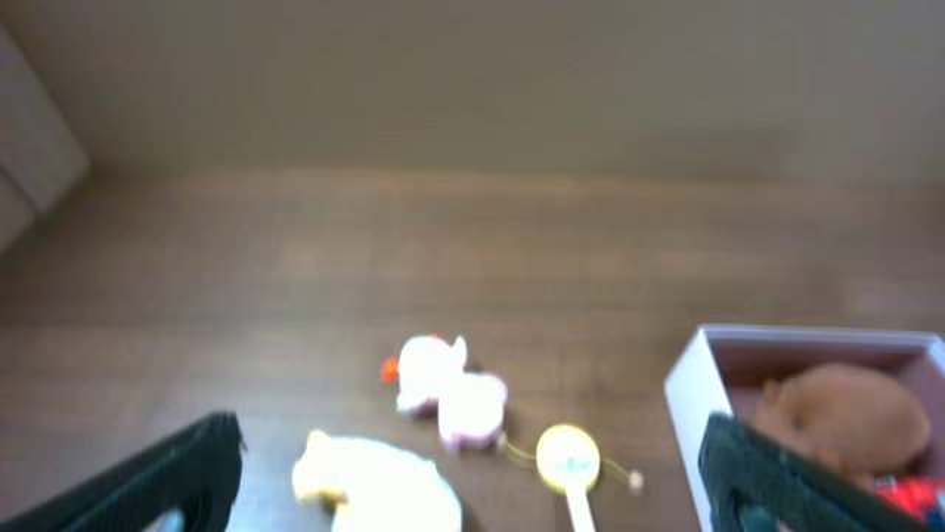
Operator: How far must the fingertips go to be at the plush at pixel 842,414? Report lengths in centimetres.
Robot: 37.1 centimetres
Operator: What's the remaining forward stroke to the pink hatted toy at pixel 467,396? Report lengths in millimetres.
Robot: 218 millimetres
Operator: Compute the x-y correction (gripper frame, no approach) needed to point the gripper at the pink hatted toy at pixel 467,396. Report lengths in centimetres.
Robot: 0.5 centimetres to the left / 18.0 centimetres down
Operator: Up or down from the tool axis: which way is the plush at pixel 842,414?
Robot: down
